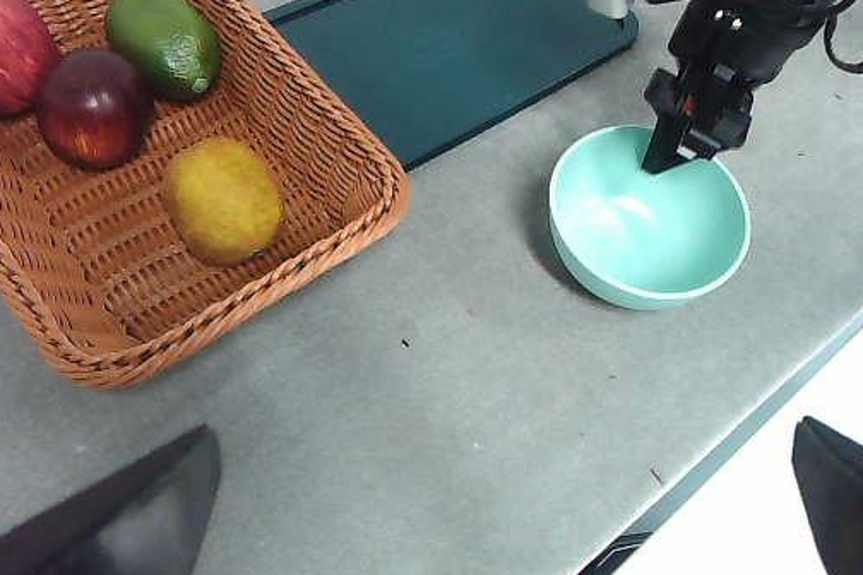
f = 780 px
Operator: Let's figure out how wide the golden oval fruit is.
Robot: About 0.058 m.
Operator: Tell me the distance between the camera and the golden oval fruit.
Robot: About 0.412 m.
